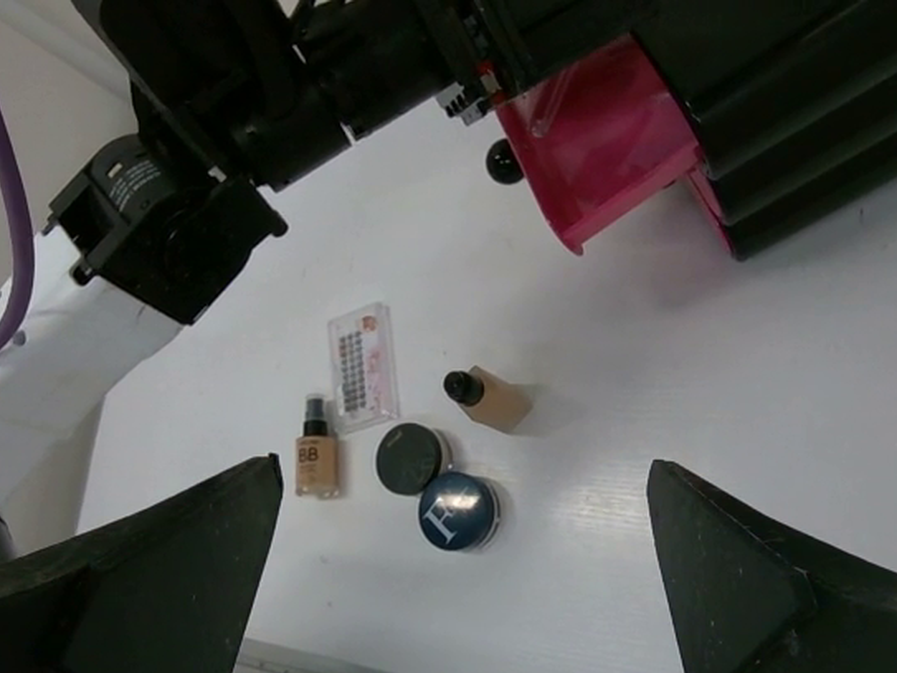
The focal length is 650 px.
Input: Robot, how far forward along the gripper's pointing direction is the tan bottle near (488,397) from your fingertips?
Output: Counting only the direction the gripper points, the tan bottle near (488,397) is ahead of the jaw tips by 23 cm.
